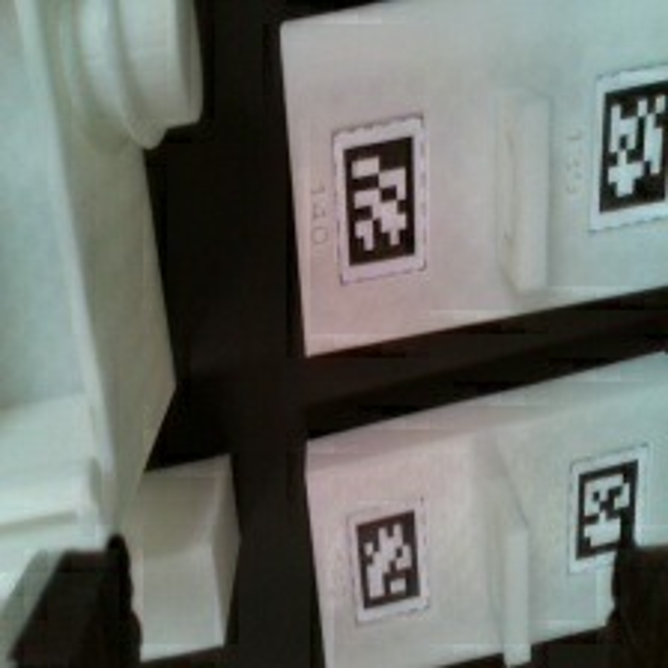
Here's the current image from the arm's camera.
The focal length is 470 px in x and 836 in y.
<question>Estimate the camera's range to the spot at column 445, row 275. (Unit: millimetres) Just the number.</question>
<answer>142</answer>
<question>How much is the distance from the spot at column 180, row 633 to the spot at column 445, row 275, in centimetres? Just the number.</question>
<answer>10.1</answer>
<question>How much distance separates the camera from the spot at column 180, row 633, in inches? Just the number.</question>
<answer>5.7</answer>
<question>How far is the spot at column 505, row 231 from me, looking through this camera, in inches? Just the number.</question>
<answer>5.2</answer>
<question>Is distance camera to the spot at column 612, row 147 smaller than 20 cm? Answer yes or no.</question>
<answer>Yes</answer>
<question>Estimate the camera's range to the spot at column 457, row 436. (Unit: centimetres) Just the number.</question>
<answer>15.4</answer>
